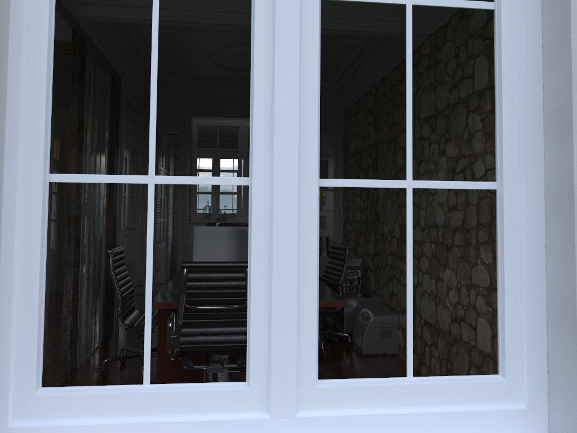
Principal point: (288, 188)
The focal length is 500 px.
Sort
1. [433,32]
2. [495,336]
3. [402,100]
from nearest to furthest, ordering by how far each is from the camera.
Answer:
[495,336] → [433,32] → [402,100]

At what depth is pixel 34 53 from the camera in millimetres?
1331

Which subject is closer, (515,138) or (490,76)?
(515,138)

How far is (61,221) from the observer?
8147 millimetres

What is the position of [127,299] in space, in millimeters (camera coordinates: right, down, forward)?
(-1322, 904, 4084)

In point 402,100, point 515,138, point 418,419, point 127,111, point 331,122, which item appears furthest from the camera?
point 331,122

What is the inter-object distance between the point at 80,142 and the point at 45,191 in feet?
9.65

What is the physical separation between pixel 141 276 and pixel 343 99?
3.65m

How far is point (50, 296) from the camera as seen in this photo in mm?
7793

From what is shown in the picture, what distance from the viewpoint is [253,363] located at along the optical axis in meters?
1.36

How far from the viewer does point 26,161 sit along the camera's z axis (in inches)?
51.8

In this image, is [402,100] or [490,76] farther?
[402,100]

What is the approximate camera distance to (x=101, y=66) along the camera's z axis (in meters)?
4.80

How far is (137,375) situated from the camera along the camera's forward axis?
404cm

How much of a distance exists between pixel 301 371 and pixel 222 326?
184cm

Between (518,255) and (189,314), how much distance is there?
2.14 m

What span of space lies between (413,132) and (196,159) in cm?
378

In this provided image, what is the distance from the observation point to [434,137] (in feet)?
12.9

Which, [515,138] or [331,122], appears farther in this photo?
[331,122]

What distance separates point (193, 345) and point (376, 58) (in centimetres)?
352

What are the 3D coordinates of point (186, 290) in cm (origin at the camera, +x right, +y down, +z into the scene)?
(-62, 61, 302)

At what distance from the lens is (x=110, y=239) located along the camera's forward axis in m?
5.19

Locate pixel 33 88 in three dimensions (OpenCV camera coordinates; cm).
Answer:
(-68, -27, 133)
